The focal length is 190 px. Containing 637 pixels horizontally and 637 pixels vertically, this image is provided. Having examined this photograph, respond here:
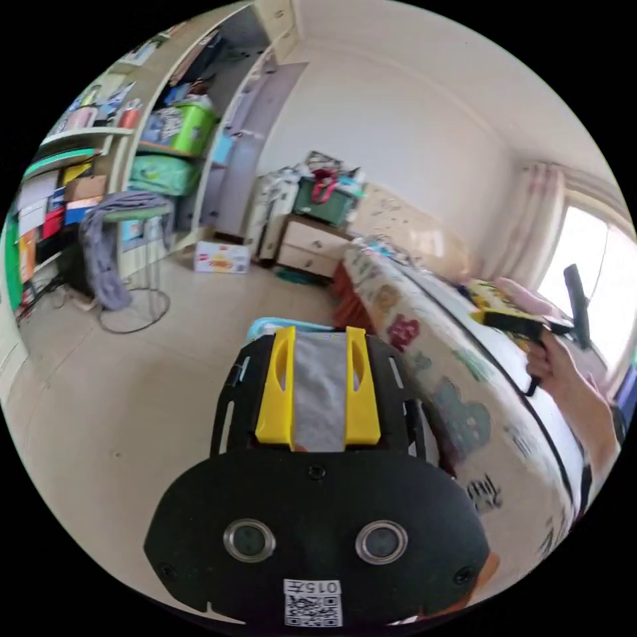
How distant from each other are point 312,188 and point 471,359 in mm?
1684

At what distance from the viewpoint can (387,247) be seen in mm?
1512

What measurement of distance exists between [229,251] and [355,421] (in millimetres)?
1506

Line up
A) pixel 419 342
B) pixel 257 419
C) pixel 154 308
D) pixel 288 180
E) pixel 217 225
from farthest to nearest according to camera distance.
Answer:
pixel 217 225
pixel 288 180
pixel 154 308
pixel 419 342
pixel 257 419

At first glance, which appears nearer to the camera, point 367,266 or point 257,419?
point 257,419

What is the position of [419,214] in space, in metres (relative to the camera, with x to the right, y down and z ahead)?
(1.160, -1.292, 1.778)

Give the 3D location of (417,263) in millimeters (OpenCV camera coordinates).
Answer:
(923, -588, 1579)

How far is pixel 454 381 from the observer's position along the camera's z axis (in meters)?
0.31

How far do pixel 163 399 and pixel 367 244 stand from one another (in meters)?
1.67

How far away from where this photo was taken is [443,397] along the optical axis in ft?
1.05

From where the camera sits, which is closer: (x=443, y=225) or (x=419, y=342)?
(x=419, y=342)

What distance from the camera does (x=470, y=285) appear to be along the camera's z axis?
164.6cm

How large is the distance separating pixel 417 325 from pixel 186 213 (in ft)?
6.50

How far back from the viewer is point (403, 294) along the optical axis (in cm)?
63.3

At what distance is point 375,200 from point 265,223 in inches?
47.02

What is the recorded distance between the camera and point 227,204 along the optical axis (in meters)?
1.67

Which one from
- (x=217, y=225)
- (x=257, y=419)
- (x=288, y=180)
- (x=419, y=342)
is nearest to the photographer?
(x=257, y=419)

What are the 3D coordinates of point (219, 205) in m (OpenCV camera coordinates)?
(-1.145, -1.354, 1.670)

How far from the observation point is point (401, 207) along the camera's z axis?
173.5 centimetres

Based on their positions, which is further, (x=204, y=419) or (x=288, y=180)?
(x=288, y=180)

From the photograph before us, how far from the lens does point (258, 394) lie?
0.07m

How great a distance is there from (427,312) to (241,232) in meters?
2.04

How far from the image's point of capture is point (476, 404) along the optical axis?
248 mm
